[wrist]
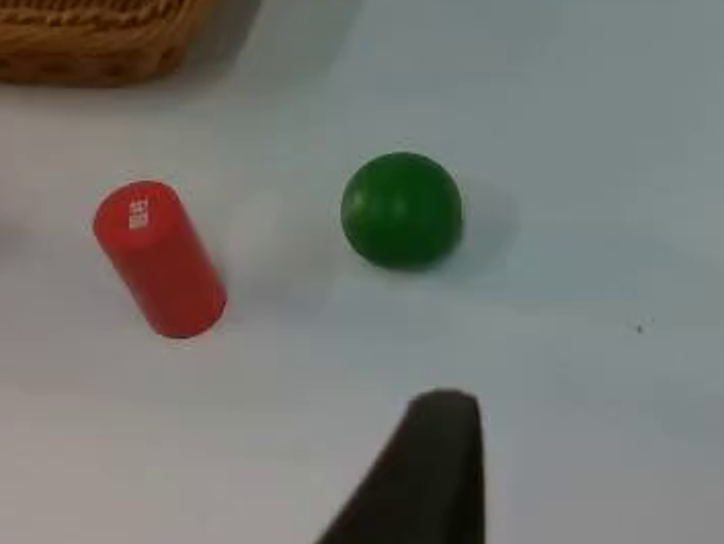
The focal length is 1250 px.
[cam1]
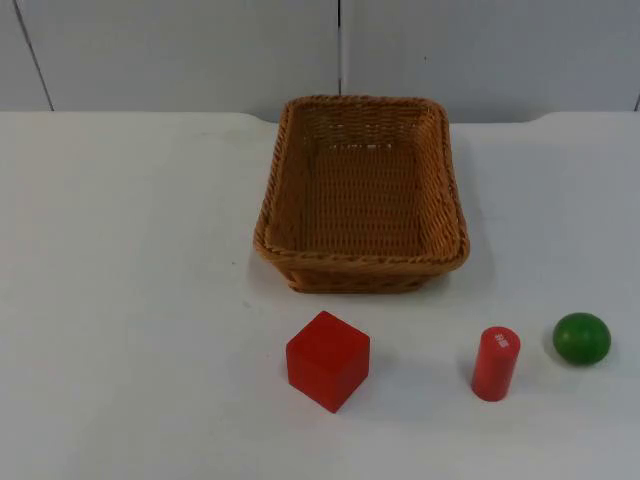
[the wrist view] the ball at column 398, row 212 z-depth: 0.439 m.
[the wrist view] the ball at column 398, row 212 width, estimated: 0.043 m.
